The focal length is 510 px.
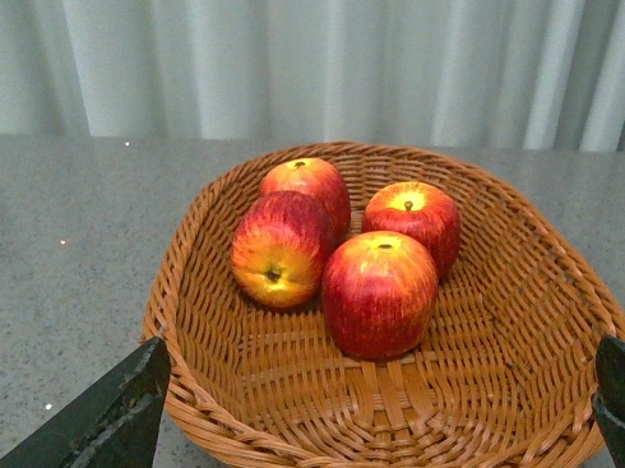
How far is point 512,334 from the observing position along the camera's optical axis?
0.982ft

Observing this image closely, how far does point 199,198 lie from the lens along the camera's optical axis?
36.1 centimetres

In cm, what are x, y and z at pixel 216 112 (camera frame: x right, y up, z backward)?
(-12.4, 15.7, -66.4)

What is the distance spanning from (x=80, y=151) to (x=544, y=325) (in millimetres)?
568

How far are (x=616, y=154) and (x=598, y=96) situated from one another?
3.13 inches

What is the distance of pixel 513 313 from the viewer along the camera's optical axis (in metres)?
0.310

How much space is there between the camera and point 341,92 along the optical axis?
0.635 metres

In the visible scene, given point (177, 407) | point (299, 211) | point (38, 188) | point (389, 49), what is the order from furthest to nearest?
point (389, 49), point (38, 188), point (299, 211), point (177, 407)

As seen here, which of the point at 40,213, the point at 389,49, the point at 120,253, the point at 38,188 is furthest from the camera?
the point at 389,49

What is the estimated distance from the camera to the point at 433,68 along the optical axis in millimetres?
634

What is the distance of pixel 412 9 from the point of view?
0.606 m

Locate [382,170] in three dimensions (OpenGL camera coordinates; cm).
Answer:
(6.2, 5.6, -45.0)

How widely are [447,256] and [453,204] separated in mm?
38

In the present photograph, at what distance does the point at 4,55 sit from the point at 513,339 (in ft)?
2.225

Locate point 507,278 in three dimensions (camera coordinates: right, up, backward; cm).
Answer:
(12.8, -2.9, -33.1)

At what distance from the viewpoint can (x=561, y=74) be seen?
61.1 centimetres

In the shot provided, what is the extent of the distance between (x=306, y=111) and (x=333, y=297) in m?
0.429

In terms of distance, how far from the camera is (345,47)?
0.611 meters

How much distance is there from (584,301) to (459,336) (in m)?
0.081

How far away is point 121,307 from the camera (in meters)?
0.360

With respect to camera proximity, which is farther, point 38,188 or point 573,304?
point 38,188

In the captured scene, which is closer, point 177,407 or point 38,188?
point 177,407

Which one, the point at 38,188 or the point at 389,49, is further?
the point at 389,49
